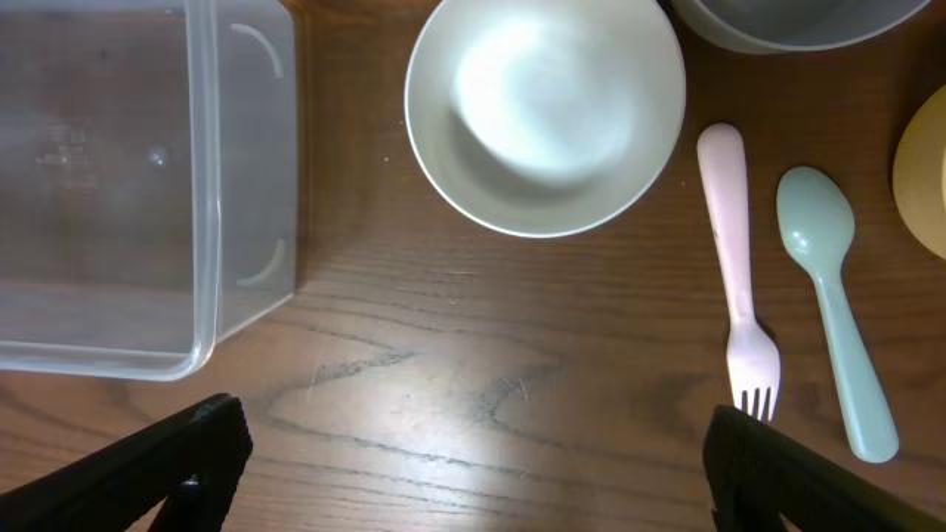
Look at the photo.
Question: Do I correct left or right to get aligned with the pink fork at 754,362? Reply in plain English.
Answer: The answer is right.

Question: Per the end effector's camera, does it need to go up or down to point at the container at 150,82? Reply in plain English.
Answer: Head up to aim at the container at 150,82.

Question: how far r the fingers from the white bowl at 547,87
Reply in plain English.
Answer: Looks like 7.9 in.

Question: What's the sideways correction so the jaws line up with the container at 150,82? Reply in plain English.
Answer: From here, 7.2 in left.

Question: How much farther forward along the tool axis is the container at 150,82 than the fingertips? Reply in plain English.
Answer: Roughly 8.5 in.

Question: how far left or right do the fingers have to go to be in line with the pale green spoon at 816,215
Reply in plain English.
Answer: For the pale green spoon at 816,215: 6.7 in right.

